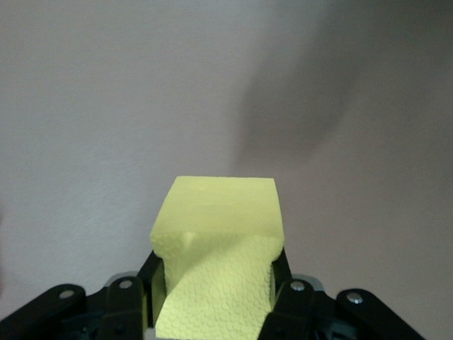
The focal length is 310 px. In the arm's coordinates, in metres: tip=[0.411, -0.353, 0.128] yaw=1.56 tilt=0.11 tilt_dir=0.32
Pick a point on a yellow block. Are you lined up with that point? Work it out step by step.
Yellow block: at (217, 238)
Spot straight below the gripper: (219, 268)
Offset right in the image ≈ 0.001 m
Offset up in the image ≈ 0.028 m
Image right, in the arm's axes = (cos(yaw), sin(yaw)) = (cos(1.56), sin(1.56)) = (0.011, 1.000)
Image up, in the arm's axes = (-sin(yaw), cos(yaw)) = (-1.000, 0.011)
Move = offset right × image right + offset up × image up = 0.001 × (0.011, 1.000) + 0.028 × (-1.000, 0.011) = (-0.028, 0.001) m
New position = tip + move = (0.411, -0.353) + (-0.028, 0.001) = (0.383, -0.352) m
Length of the move = √((-0.028)² + 0.001²) = 0.028 m
Lined up (within 0.02 m)? 0.028 ≥ 0.02, so no
